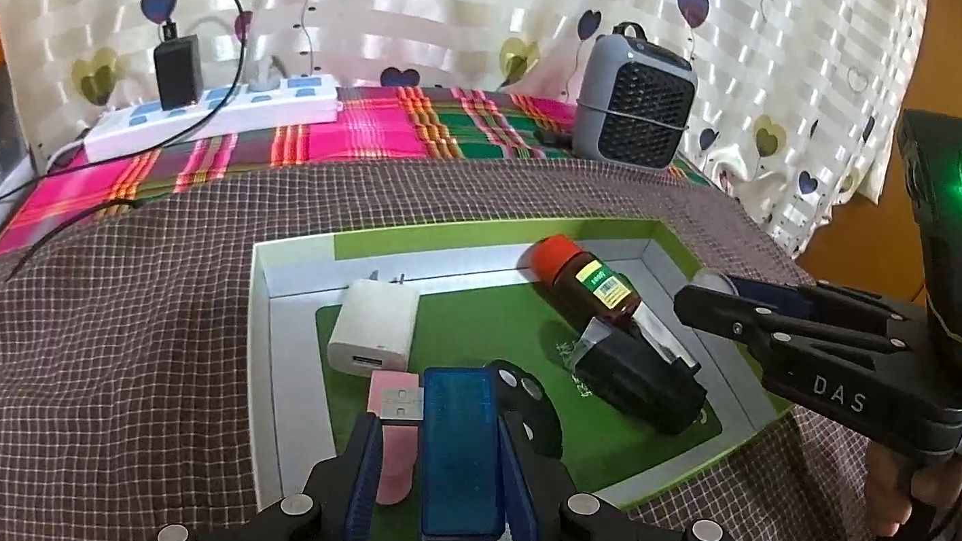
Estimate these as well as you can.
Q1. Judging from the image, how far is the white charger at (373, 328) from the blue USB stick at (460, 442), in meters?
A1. Straight line: 0.072 meters.

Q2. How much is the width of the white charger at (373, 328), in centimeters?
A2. 3.2 centimeters or so.

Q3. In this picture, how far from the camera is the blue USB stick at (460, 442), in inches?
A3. The depth is 4.3 inches.

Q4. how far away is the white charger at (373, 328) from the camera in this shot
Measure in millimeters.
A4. Estimated at 168 millimeters.

